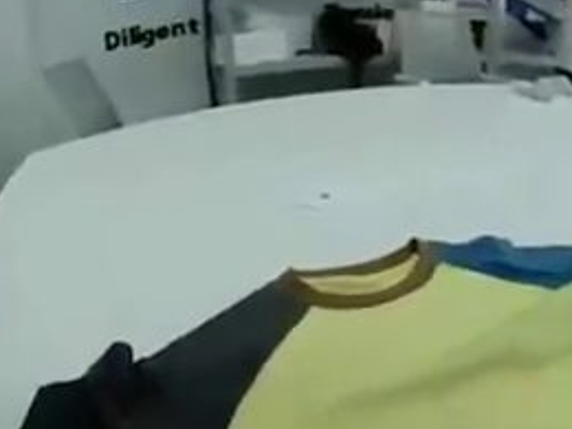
further back: the spot at 564,425 or the white table at 212,203 ... The white table at 212,203.
farther target (the spot at 344,27, the spot at 449,291) ... The spot at 344,27.
the spot at 95,97 depth ... 187.3 cm.
the spot at 397,256 camera range ... 39.6 cm.
the white table at 212,203–the spot at 130,144 distance ... 39.5 cm.
the spot at 130,144 depth from viewpoint ... 85.6 cm.
